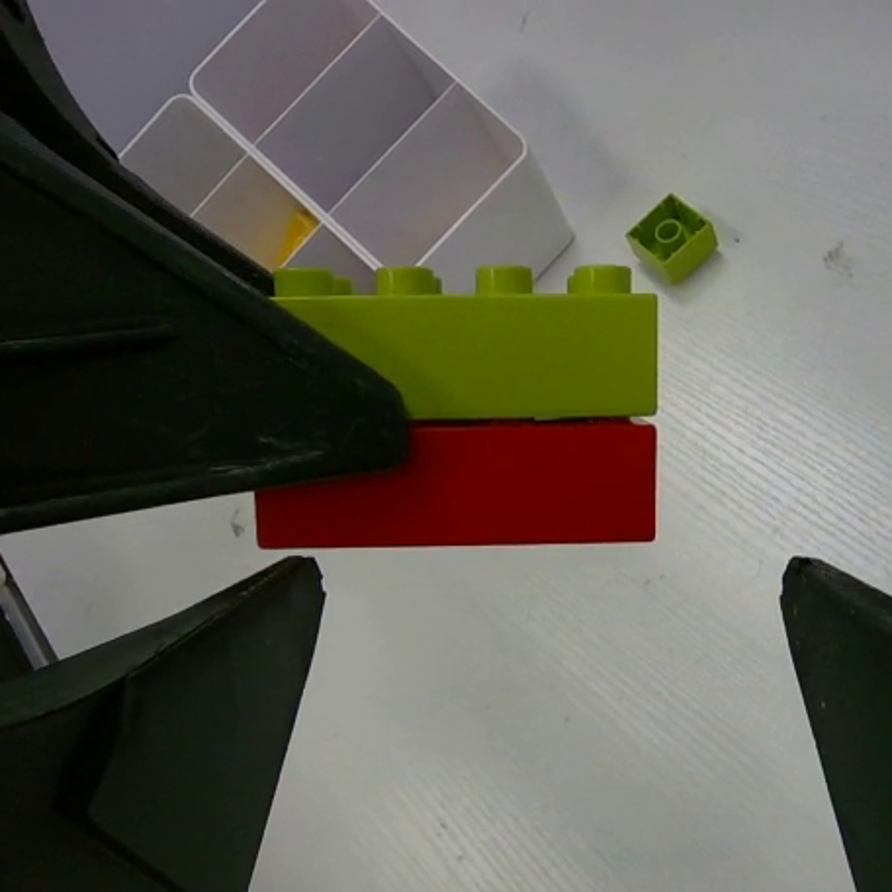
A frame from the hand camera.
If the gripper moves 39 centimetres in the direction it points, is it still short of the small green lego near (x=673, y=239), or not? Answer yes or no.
no

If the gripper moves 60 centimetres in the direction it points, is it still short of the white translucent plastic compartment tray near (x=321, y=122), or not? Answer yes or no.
no

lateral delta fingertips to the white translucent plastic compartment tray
left: 11.8 centimetres

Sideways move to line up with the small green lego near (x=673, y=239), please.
right: 6.0 centimetres

